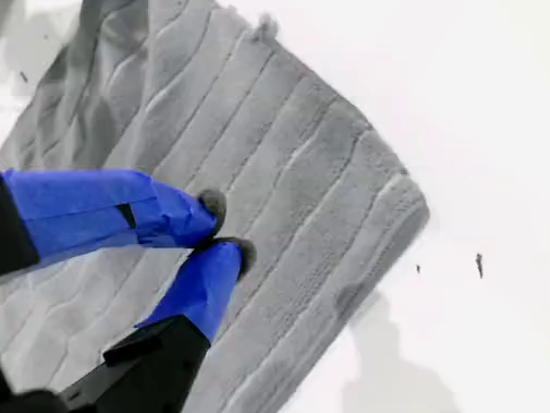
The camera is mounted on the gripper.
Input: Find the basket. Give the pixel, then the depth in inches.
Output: basket not found
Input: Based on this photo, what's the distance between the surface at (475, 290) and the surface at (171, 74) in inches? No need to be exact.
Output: 7
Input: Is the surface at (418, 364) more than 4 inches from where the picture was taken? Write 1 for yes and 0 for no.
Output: 1
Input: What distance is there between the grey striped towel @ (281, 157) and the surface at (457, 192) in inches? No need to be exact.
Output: 3
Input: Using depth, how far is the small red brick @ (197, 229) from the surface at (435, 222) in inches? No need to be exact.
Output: not found
